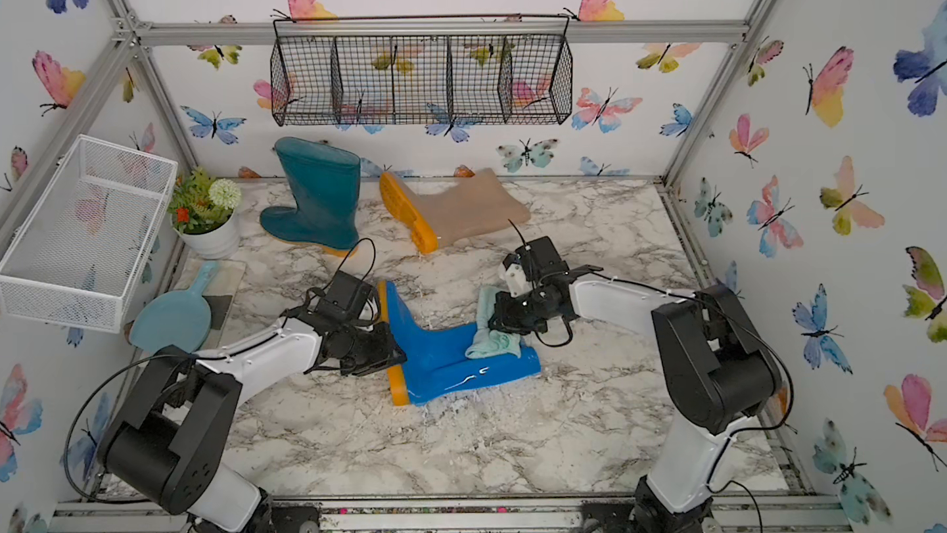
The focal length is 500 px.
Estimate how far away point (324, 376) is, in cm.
91.5
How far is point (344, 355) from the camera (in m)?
0.761
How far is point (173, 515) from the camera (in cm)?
44.3
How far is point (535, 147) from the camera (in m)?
1.206
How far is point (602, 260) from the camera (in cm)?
108.3
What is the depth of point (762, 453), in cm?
82.9
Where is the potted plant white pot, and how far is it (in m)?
(219, 240), 1.020 m
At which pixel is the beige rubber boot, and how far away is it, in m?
(482, 200), 1.181 m
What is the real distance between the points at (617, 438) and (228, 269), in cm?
82.1
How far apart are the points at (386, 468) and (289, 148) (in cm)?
59.1
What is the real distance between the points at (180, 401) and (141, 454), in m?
0.060
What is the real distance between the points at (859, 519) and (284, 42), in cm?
122.8
